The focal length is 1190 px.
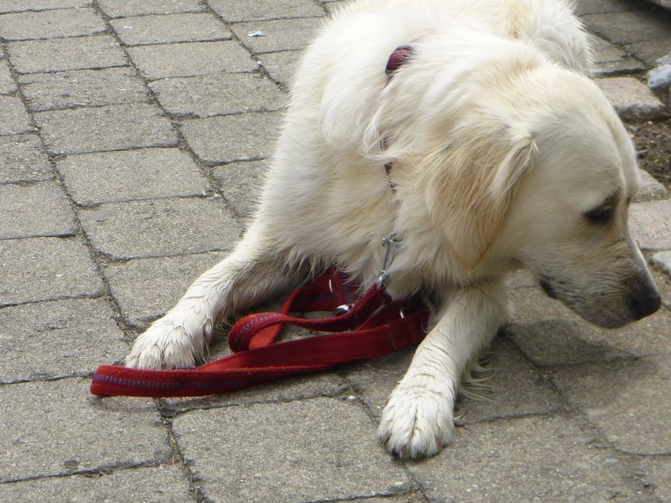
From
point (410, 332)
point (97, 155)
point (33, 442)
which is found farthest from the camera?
point (97, 155)

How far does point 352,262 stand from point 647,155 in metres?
1.52

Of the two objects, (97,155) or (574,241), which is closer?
(574,241)

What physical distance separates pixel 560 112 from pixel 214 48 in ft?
8.43

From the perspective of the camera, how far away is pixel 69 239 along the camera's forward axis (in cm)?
351

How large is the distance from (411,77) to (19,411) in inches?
46.4

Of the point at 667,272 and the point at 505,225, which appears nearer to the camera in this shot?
the point at 505,225

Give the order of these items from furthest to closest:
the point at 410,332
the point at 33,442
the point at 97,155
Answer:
the point at 97,155 > the point at 410,332 > the point at 33,442

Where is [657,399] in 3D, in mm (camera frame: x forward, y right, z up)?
(2788, 755, -348)

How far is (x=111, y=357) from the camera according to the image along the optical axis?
116 inches

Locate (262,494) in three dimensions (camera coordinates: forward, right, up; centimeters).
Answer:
(243, -15, -49)

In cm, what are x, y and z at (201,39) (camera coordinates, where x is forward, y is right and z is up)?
(509, -57, 91)

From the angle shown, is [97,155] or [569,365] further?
[97,155]

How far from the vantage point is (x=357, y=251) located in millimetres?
3078

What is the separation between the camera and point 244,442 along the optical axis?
261cm

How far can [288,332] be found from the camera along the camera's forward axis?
3131mm

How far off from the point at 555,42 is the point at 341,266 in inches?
42.5

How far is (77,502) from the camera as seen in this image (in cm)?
239

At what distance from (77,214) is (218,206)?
43cm

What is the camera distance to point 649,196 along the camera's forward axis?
3.82 meters

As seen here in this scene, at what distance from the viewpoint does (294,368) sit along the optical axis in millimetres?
2865

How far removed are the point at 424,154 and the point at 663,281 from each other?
988mm

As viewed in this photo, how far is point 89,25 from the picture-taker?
5.22 meters
